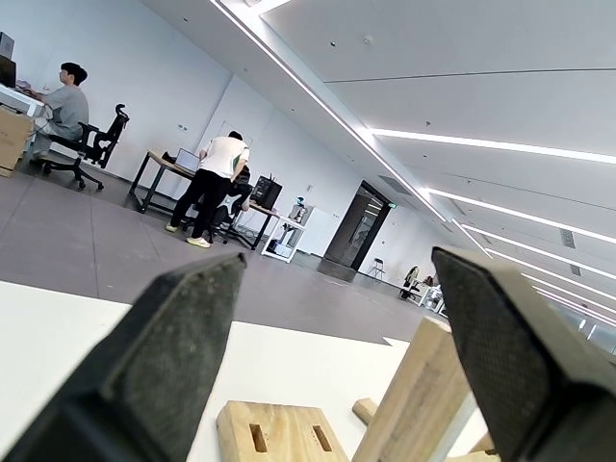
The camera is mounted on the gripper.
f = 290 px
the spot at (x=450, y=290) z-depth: 8 cm.
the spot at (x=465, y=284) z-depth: 8 cm.
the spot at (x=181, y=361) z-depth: 7 cm.
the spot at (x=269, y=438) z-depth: 27 cm.
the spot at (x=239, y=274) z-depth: 9 cm.
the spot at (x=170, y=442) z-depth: 6 cm.
